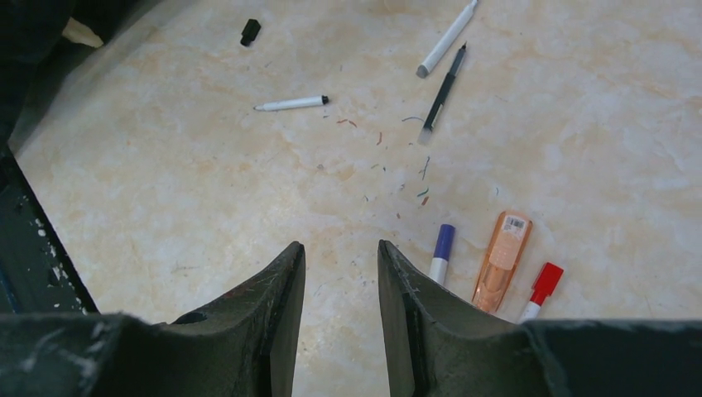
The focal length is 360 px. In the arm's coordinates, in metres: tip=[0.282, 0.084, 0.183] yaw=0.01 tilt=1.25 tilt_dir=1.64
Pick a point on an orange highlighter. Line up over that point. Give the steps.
Orange highlighter: at (510, 233)
Going straight down, the gripper lands at: (383, 296)
Offset right in the image ≈ 0.105 m
Offset up in the image ≈ 0.044 m
Image right, in the arm's axes = (cos(yaw), sin(yaw)) = (cos(0.01), sin(0.01)) = (1.000, 0.010)
Image up, in the arm's axes = (-sin(yaw), cos(yaw)) = (-0.010, 1.000)
Move = offset right × image right + offset up × image up = 0.105 × (1.000, 0.010) + 0.044 × (-0.010, 1.000) = (0.105, 0.045) m
New position = tip + move = (0.282, 0.084) + (0.105, 0.045) = (0.387, 0.129) m
Distance to move = √(0.105² + 0.045²) = 0.114 m
Lined up already (within 0.02 m)? 0.114 ≥ 0.02, so no
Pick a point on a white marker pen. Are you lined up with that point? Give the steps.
White marker pen: at (315, 101)
Going straight down, the gripper lands at: (383, 296)
Offset right in the image ≈ -0.064 m
Offset up in the image ≈ 0.202 m
Image right, in the arm's axes = (cos(yaw), sin(yaw)) = (cos(0.01), sin(0.01)) = (1.000, 0.010)
Image up, in the arm's axes = (-sin(yaw), cos(yaw)) = (-0.010, 1.000)
Move = offset right × image right + offset up × image up = -0.064 × (1.000, 0.010) + 0.202 × (-0.010, 1.000) = (-0.066, 0.201) m
New position = tip + move = (0.282, 0.084) + (-0.066, 0.201) = (0.216, 0.285) m
Distance to move = √((-0.066)² + 0.201²) = 0.212 m
Lined up (within 0.02 m)? 0.212 ≥ 0.02, so no
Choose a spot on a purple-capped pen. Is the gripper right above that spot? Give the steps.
Purple-capped pen: at (444, 241)
Going straight down, the gripper lands at: (383, 296)
Offset right in the image ≈ 0.053 m
Offset up in the image ≈ 0.041 m
Image right, in the arm's axes = (cos(yaw), sin(yaw)) = (cos(0.01), sin(0.01)) = (1.000, 0.010)
Image up, in the arm's axes = (-sin(yaw), cos(yaw)) = (-0.010, 1.000)
Move = offset right × image right + offset up × image up = 0.053 × (1.000, 0.010) + 0.041 × (-0.010, 1.000) = (0.053, 0.042) m
New position = tip + move = (0.282, 0.084) + (0.053, 0.042) = (0.335, 0.126) m
Distance to move = √(0.053² + 0.042²) = 0.068 m
Lined up (within 0.02 m)? 0.068 ≥ 0.02, so no
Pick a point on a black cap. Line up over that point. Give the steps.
Black cap: at (252, 28)
Going straight down, the gripper lands at: (383, 296)
Offset right in the image ≈ -0.146 m
Offset up in the image ≈ 0.314 m
Image right, in the arm's axes = (cos(yaw), sin(yaw)) = (cos(0.01), sin(0.01)) = (1.000, 0.010)
Image up, in the arm's axes = (-sin(yaw), cos(yaw)) = (-0.010, 1.000)
Move = offset right × image right + offset up × image up = -0.146 × (1.000, 0.010) + 0.314 × (-0.010, 1.000) = (-0.149, 0.313) m
New position = tip + move = (0.282, 0.084) + (-0.149, 0.313) = (0.133, 0.397) m
Distance to move = √((-0.149)² + 0.313²) = 0.347 m
Lined up already (within 0.02 m)? 0.347 ≥ 0.02, so no
